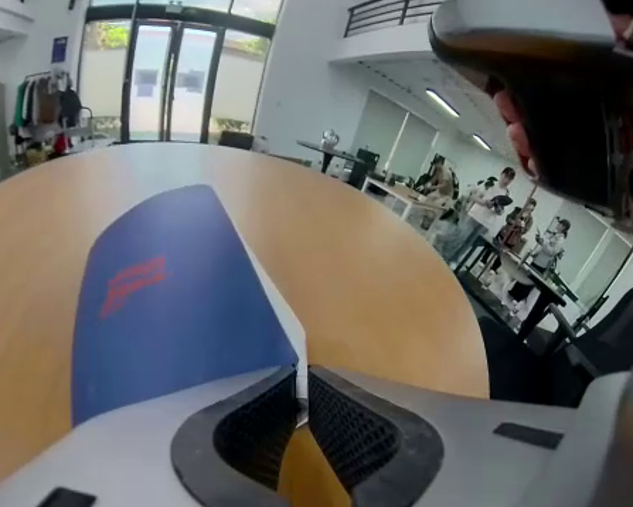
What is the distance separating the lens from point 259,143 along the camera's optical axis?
11.207 feet

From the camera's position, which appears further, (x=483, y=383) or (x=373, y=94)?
(x=373, y=94)

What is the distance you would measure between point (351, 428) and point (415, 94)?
18.270ft

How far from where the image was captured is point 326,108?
3.66 metres

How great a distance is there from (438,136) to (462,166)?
1106mm

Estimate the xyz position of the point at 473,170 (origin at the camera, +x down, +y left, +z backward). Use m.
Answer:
(-2.291, -4.339, -5.079)

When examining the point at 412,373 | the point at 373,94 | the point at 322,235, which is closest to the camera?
the point at 412,373

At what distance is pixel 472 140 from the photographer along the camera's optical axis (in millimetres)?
4879

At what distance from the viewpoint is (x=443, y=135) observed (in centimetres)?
511.9

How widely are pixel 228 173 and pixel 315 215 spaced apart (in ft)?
0.72

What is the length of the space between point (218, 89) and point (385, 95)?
3337 mm

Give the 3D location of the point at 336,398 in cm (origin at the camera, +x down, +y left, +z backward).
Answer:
(8.6, -1.3, -11.2)

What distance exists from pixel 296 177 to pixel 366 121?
183.21 inches

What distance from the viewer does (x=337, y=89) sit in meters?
3.52

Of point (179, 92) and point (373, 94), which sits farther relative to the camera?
point (373, 94)

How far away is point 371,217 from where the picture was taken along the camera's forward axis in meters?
0.43

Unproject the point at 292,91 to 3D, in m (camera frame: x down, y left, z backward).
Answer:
(-2.833, 0.370, -3.229)

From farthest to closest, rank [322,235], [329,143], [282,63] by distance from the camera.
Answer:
[282,63] → [329,143] → [322,235]

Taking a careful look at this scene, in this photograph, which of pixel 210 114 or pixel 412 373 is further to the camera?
pixel 210 114

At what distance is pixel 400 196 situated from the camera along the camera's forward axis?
240.3cm

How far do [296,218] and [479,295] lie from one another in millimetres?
2079

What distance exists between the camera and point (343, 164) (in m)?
4.49

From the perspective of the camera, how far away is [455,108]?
3493mm
